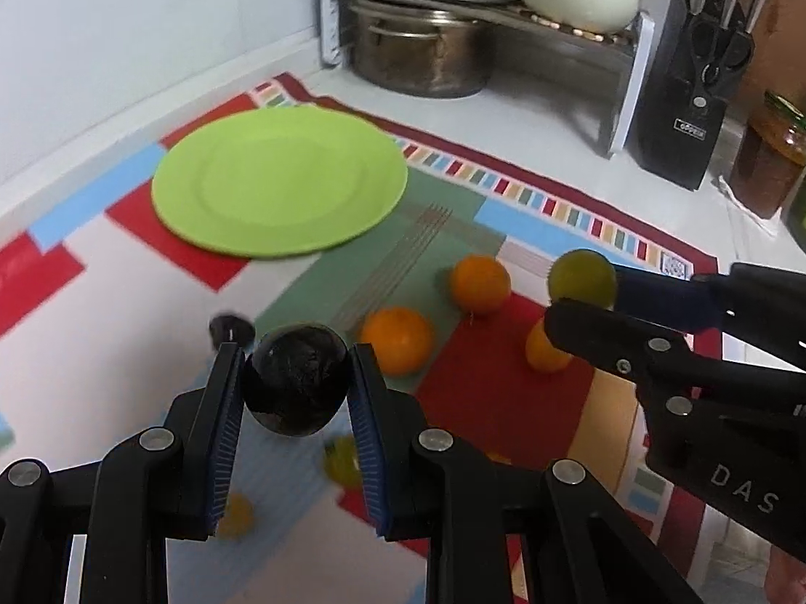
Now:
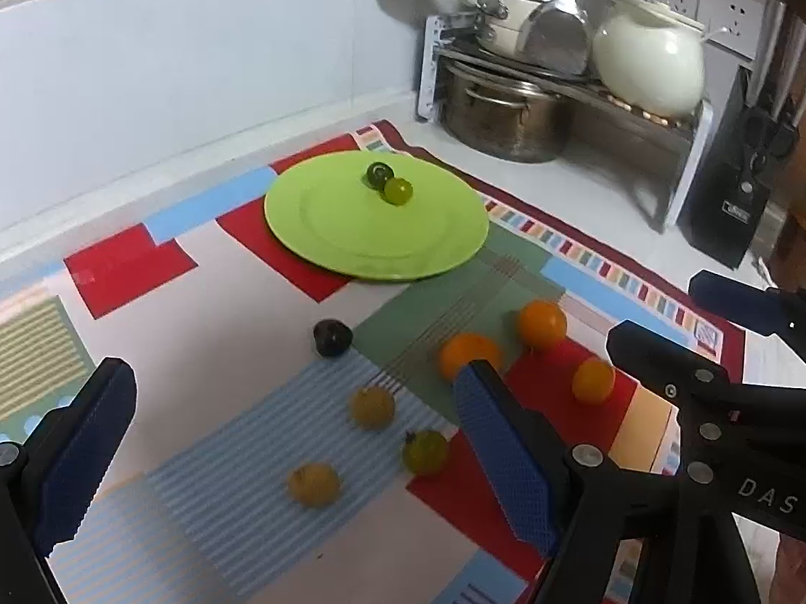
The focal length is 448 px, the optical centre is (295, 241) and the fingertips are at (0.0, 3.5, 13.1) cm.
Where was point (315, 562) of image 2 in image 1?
[243, 602]
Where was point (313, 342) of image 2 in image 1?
[210, 342]
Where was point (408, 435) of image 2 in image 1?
[329, 442]
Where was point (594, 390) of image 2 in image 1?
[552, 356]
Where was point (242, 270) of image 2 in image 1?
[133, 266]
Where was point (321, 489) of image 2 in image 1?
[238, 515]
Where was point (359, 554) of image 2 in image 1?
[292, 586]
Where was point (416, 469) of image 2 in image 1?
[343, 481]
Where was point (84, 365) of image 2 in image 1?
out of view
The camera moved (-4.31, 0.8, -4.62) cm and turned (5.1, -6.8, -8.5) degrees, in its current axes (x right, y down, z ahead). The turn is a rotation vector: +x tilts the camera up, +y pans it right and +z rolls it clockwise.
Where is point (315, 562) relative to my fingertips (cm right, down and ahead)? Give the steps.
Match in image 1: (243, 602)
Lens distortion: too large to triangulate
Depth by eye ≈ 19.6 cm
Right of the camera ≈ 1.1 cm
Down from the camera ≈ 17.3 cm
From the fingertips = (right, down, depth) - fingertips = (1.1, 17.3, 19.6) - (0.0, 3.5, 13.1) = (1.1, 13.8, 6.5) cm
If I closed now, would that point be between the fingertips? no
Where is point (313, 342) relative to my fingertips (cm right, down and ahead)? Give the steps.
Match in image 1: (210, 342)
Lens distortion: small
With the camera's turn undone = (210, 342) rotated by (-5.1, 6.8, 8.5) degrees = (246, 373)
Disparity in x = 246 - 313 = -67 px
Pixels from centre = 246 - 295 = -49 px
Depth = (focal length × move right - pixels from centre × move ahead) / disparity = (448 × (-4.31) - (-49) × (-4.62)) / (-67) = (-1930.88 - 226.38) / (-67) = -2157.26 / (-67) = 32.2 cm
Right of the camera = (x - centre x) × depth / focal length = (313 - 295) × 32.2 / 448 = 1.3 cm
Down from the camera = (y - centre y) × depth / focal length = (342 - 241) × 32.2 / 448 = 7.3 cm
From the fingertips = (right, down, depth) - fingertips = (1.3, 7.3, 32.2) - (0.0, 3.5, 13.1) = (1.3, 3.8, 19.1) cm
If I closed now, would that point be between the fingertips? no
